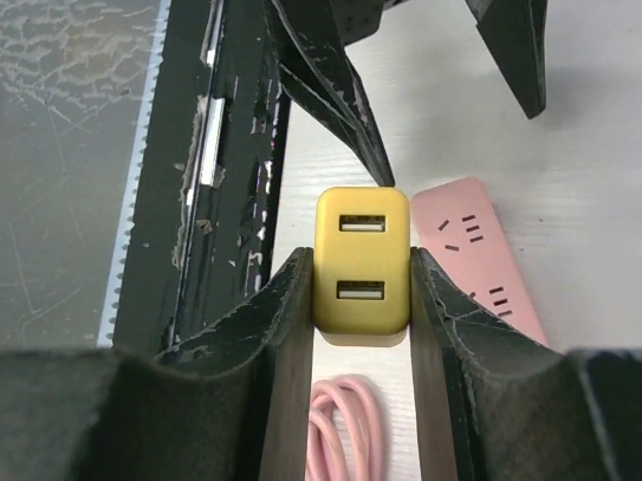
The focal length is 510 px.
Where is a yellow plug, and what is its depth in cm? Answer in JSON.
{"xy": [361, 220], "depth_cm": 13.7}
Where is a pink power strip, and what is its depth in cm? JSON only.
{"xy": [459, 227], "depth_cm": 28.0}
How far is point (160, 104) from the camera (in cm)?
40.6
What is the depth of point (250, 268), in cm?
34.6
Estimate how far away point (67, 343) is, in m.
0.373
